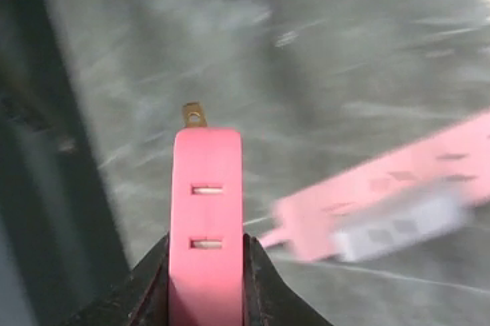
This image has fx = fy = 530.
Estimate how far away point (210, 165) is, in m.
0.12
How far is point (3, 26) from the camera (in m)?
0.42
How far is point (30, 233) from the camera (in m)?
0.45
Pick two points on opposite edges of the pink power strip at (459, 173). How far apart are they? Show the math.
Real size: about 4.1 cm
Endpoints: (443, 131), (470, 201)
Apparent size = sqrt((470 - 443)^2 + (201 - 131)^2) = 75 px
